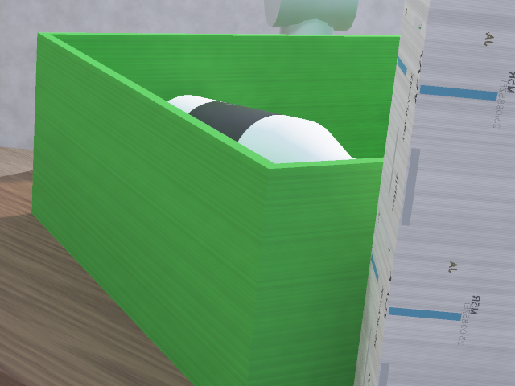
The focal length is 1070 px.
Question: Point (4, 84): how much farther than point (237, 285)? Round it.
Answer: by 114 in

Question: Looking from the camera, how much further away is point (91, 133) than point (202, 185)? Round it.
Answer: About 5 in further away.

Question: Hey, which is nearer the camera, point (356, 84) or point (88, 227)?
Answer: That would be point (88, 227).

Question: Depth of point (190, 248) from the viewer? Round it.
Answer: 19 in, roughly.

